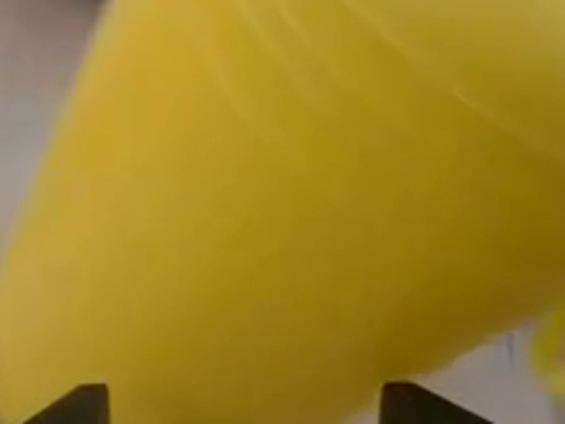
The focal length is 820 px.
Camera-to-point at (306, 299) range? Reply in plain English. -> Looks like 9.8 cm.
Camera-to-point at (273, 64) range? Reply in plain English. -> Looks like 8.3 cm.
Camera-to-point at (344, 11) range? Reply in plain English. -> Looks like 7.6 cm.
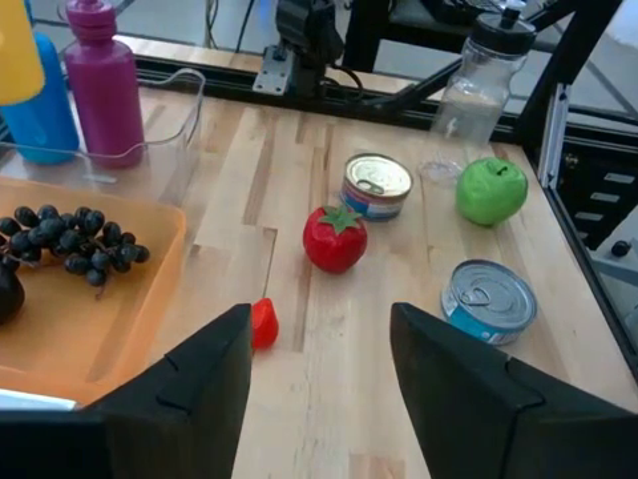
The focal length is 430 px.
Camera-to-point at (632, 65) range? Reply in plain English. -> Looks like 377.0 cm.
Camera-to-point at (406, 140) range? Reply in plain English. -> Looks like 68.2 cm.
Camera-to-point at (257, 75) range? Reply in plain English. -> Looks like 73.0 cm.
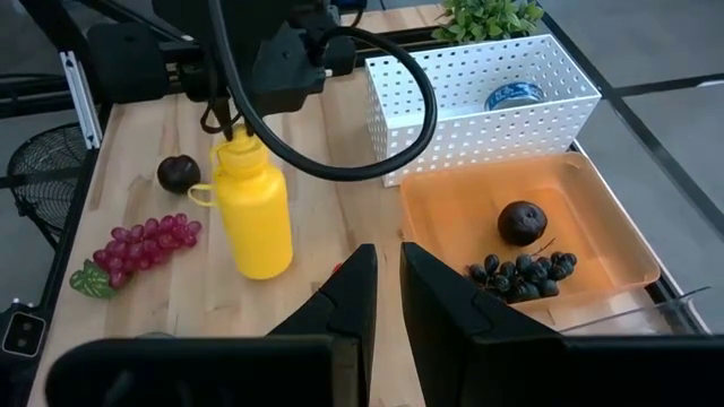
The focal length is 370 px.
Camera-to-point at (535, 145) range? Reply in plain English. -> Looks like 52.0 cm.
Camera-to-point at (436, 50) range? Reply in plain English. -> Looks like 52.6 cm.
Camera-to-point at (209, 83) range? Reply in plain English. -> Looks like 26.2 cm.
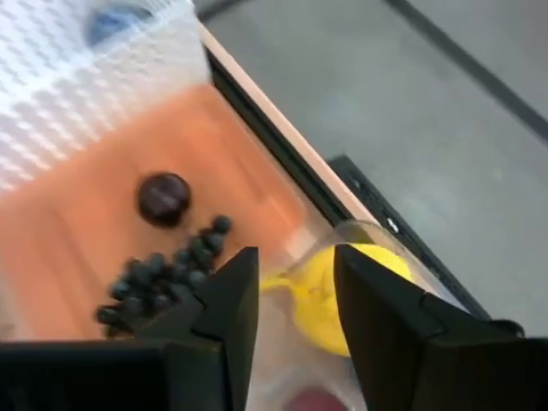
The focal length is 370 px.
Camera-to-point at (97, 223) range? Reply in plain English. -> Looks like 39.9 cm.
Camera-to-point at (461, 187) range? Reply in plain English. -> Looks like 133.2 cm.
Camera-to-point at (264, 168) range? Reply in plain English. -> Looks like 40.9 cm.
